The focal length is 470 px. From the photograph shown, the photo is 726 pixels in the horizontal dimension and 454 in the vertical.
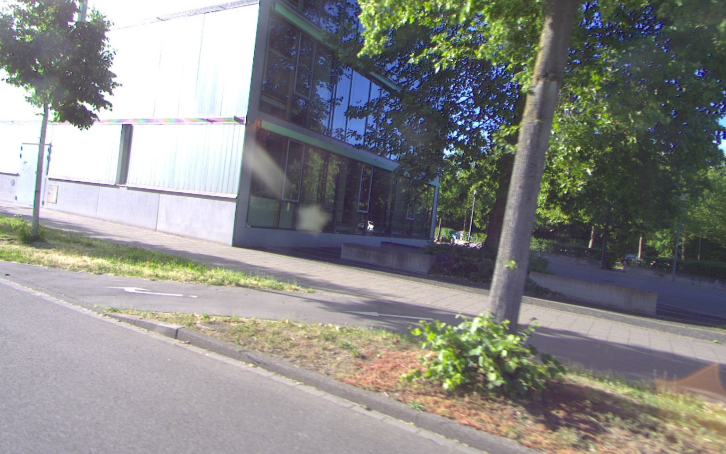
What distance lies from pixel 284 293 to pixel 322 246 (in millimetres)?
10053

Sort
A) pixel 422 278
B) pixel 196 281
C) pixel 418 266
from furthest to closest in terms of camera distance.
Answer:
pixel 418 266, pixel 422 278, pixel 196 281

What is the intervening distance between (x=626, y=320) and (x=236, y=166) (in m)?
11.3

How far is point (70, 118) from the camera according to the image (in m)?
10.1

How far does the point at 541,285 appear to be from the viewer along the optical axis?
12.5 meters

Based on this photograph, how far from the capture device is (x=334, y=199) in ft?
63.7

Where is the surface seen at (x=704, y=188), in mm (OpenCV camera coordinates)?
(10514, -1134, 14239)

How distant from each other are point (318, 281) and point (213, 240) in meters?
6.15

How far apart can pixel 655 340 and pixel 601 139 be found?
16.3ft

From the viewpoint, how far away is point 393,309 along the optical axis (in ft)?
26.0

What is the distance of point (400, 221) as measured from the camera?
81.5 feet

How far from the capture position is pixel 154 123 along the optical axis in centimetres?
1670

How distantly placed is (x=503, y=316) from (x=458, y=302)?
4.70 m

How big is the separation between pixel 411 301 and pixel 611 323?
3.84 m

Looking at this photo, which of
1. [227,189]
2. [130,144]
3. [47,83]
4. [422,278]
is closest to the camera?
[47,83]

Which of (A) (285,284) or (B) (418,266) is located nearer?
(A) (285,284)

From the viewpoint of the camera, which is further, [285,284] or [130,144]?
[130,144]

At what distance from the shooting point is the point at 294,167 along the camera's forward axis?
1877 centimetres

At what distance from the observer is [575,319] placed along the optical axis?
8.88 meters

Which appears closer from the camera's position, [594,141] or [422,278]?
[594,141]

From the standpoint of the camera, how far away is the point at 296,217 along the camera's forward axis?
16.9m

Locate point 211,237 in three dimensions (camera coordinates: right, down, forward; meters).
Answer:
(-4.81, 0.32, 14.85)

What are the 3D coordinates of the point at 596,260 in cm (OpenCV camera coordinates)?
(1567, 215, 3108)
